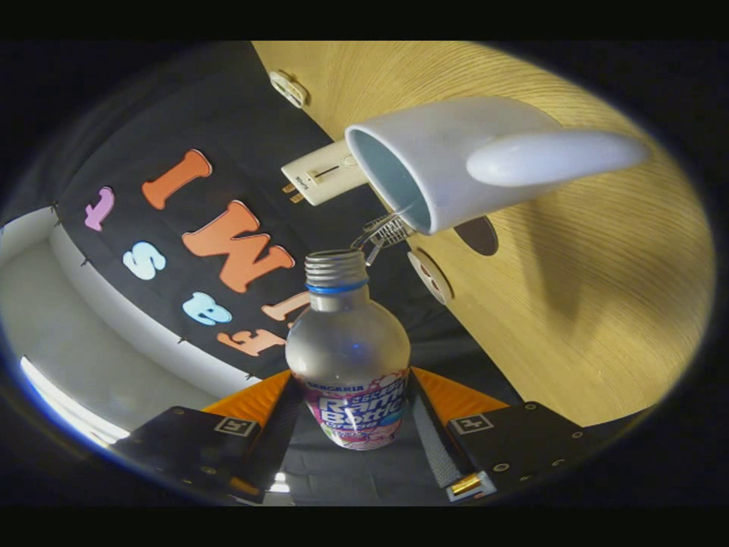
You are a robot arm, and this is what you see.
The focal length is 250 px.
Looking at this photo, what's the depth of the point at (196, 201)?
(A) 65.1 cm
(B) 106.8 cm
A
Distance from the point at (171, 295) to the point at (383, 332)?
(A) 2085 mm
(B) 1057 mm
B
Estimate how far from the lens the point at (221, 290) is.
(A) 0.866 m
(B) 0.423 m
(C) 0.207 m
A
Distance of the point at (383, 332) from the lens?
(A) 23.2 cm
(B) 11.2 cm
B
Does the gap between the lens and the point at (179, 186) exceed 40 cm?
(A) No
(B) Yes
B
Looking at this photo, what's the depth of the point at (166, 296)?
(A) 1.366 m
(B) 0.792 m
B
